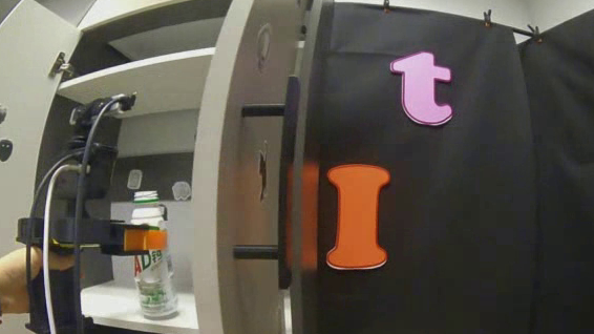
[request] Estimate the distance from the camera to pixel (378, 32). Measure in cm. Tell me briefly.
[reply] Somewhere near 107.3 centimetres.
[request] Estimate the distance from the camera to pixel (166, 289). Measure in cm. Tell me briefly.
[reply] Somewhere near 47.6 centimetres.
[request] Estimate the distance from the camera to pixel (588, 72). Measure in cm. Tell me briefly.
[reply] Somewhere near 76.7 centimetres.
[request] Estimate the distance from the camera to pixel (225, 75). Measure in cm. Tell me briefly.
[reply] Somewhere near 19.6 centimetres.
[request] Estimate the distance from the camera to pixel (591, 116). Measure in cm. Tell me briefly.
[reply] Somewhere near 74.3 centimetres.
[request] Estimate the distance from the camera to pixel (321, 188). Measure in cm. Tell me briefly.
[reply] Somewhere near 93.7 centimetres.
